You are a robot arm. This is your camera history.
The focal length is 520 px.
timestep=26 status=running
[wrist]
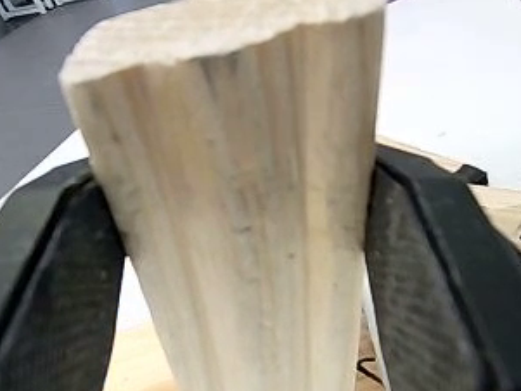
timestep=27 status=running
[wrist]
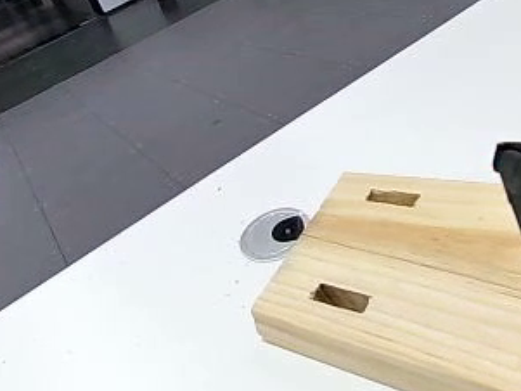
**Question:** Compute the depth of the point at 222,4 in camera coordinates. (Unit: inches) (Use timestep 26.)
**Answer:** The point at 222,4 sits about 3.1 inches away.

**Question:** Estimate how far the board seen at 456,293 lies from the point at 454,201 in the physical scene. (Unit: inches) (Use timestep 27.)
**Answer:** Roughly 3.0 inches.

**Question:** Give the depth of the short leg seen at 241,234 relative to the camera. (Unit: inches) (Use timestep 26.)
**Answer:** I'd say 3.3 inches.

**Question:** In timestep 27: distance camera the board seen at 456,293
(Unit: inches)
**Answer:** Looks like 11.0 inches.

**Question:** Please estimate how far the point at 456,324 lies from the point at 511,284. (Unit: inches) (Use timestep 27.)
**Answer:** That's roughly 1.4 inches.

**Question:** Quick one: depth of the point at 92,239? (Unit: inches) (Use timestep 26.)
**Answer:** Estimated at 3.1 inches.

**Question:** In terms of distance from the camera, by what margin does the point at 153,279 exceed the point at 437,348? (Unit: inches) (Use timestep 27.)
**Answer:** by 7.7 inches

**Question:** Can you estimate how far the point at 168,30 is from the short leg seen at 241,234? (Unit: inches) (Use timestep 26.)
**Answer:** I'd say 1.3 inches.

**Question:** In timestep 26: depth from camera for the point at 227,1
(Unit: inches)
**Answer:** It's roughly 3.1 inches from the lens.

